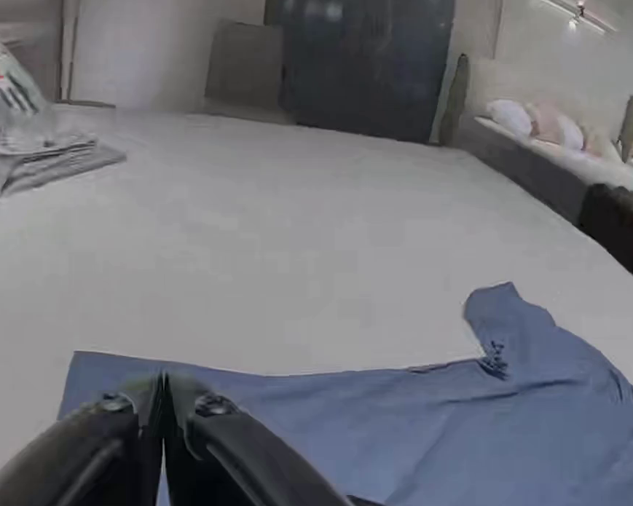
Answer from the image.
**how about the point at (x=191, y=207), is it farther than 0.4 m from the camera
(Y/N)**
Y

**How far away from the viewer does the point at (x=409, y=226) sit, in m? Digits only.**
0.78

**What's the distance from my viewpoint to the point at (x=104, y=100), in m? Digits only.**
2.42

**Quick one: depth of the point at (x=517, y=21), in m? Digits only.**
2.87

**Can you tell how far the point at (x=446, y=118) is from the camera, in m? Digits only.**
3.12

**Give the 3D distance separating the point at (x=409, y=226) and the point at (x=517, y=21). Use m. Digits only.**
3.13

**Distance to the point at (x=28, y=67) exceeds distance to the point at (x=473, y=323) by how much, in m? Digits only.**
1.09

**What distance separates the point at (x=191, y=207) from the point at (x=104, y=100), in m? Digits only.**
2.36

